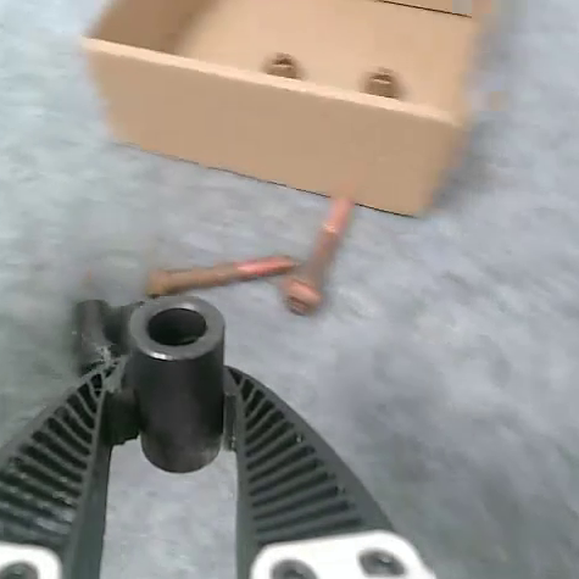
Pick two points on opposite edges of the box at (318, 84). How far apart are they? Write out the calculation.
Actual size ≈ 19.0 cm
Edge pixels: (83, 42), (469, 111)
Apparent size = √((469 − 83)² + (111 − 42)²) = 392 px
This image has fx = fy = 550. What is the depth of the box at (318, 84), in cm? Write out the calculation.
Distance from the camera = focal length × actual size / apparent size = 550 × 19.0 / 392 = 26.7 cm
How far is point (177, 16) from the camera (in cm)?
37.1
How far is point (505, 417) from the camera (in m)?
0.232
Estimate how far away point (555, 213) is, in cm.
28.2
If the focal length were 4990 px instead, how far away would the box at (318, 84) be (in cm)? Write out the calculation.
Distance from the camera = focal length × actual size / apparent size = 4990 × 19.0 / 392 = 241.9 cm
